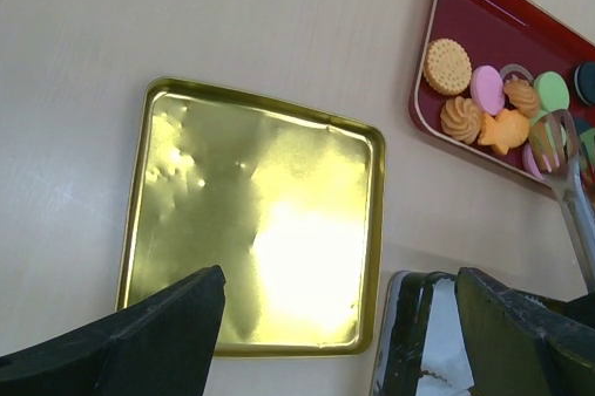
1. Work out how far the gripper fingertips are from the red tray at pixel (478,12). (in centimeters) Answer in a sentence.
Measured at the fingertips, my distance to the red tray at pixel (478,12) is 36.7 cm.
